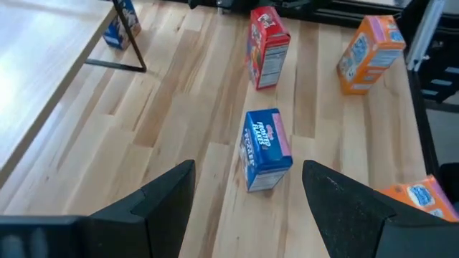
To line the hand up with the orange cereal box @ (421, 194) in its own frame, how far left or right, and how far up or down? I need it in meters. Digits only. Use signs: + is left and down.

[-0.186, 0.087]

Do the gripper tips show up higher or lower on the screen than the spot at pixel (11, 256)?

higher

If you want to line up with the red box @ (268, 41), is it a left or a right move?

right

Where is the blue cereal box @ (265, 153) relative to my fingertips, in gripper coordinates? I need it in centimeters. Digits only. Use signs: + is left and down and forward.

[-2.7, 5.5, 13.4]

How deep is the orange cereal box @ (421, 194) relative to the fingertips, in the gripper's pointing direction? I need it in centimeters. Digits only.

10.4

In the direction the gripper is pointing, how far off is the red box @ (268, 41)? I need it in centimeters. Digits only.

27.1

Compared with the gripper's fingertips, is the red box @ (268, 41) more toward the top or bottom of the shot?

top

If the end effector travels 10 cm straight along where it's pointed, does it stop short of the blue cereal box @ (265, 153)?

yes

